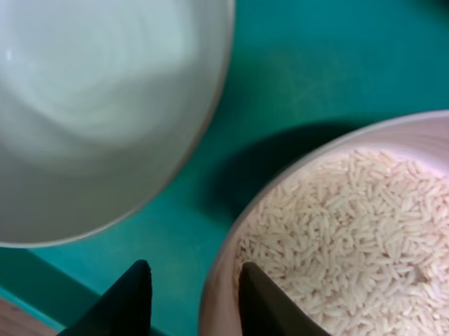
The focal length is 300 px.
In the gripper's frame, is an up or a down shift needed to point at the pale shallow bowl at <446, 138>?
up
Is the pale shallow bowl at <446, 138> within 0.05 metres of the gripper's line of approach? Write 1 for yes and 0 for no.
0
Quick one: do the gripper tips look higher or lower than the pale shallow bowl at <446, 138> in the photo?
lower
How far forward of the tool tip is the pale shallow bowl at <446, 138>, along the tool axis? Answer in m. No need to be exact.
approx. 0.02 metres
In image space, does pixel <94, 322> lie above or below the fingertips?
below
